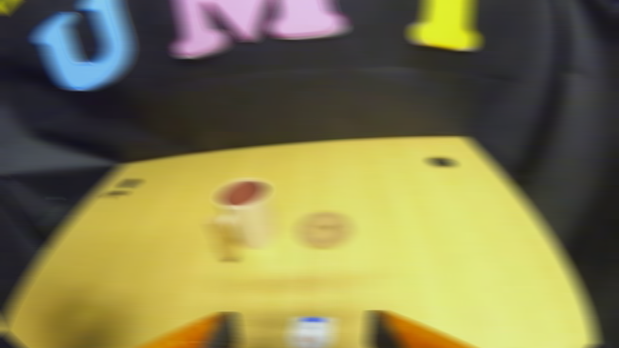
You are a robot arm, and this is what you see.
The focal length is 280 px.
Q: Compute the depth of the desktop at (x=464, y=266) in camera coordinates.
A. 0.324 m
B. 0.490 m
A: A
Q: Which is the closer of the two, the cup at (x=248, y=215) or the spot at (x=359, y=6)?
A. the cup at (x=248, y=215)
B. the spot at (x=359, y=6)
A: A
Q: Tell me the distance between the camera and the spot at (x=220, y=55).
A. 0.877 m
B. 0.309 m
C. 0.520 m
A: C
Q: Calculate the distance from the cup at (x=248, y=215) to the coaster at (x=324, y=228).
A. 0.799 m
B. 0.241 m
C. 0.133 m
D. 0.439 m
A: C
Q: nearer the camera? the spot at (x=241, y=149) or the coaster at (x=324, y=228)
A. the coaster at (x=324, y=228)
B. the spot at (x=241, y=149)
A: A
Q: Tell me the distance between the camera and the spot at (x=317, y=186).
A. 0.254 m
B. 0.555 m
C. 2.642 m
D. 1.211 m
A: B
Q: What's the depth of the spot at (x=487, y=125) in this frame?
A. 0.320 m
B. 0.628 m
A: B
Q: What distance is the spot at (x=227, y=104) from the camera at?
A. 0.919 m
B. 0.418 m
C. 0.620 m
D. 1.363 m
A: C
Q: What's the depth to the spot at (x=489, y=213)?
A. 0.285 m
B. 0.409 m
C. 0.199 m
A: B
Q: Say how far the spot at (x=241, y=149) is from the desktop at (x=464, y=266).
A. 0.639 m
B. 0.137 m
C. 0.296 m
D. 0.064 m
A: A
